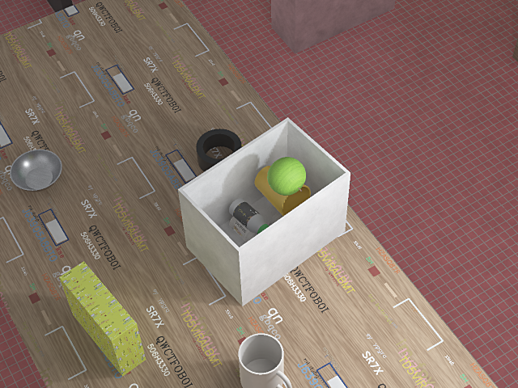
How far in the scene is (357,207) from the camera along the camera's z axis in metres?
3.20

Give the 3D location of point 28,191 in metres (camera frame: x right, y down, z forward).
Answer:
(-0.543, -0.005, 2.242)

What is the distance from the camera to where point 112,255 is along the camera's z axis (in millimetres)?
2134

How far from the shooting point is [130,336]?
1.87 metres

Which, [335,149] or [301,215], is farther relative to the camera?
[335,149]

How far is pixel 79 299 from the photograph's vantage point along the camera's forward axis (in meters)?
1.89

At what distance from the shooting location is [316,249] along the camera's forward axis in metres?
2.12

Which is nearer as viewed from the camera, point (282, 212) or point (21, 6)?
point (282, 212)

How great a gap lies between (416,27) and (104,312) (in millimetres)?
2223

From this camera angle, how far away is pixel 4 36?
254.8 centimetres

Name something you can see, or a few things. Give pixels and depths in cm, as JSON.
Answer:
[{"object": "bowl", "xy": [36, 170], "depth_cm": 227.5}, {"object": "box", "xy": [103, 318], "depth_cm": 186.0}]

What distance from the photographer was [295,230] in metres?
1.98

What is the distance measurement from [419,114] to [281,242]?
5.254ft

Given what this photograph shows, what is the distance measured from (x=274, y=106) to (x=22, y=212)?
1.45 metres

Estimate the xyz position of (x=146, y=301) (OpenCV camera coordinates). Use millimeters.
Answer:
(-243, 233, 2062)

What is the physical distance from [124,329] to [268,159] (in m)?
0.52

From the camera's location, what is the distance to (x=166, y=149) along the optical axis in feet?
7.57

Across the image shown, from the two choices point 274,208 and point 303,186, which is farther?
point 274,208
